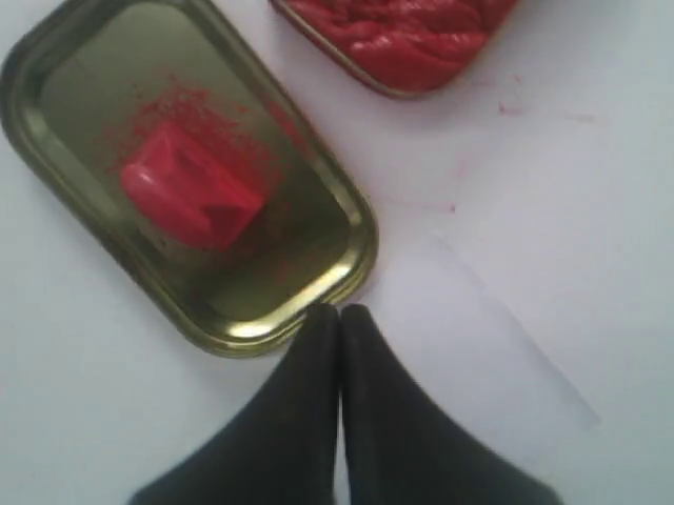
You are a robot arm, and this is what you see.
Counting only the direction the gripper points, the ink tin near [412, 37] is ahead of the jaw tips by 3.6 in.
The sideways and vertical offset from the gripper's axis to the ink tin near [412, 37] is 1.1 in right and 2.8 in up.
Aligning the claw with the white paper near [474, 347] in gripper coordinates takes 2.2 in right and 1.8 in down.
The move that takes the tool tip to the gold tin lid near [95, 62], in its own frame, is 3.3 in left, 2.4 in up and 3.8 in forward.
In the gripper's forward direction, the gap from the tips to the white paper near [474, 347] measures 2.9 in.
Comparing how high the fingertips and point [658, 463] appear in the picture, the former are higher.
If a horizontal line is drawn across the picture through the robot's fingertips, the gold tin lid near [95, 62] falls above it.
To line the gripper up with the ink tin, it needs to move 1.1 in right.
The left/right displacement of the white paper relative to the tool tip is 2.2 in right.
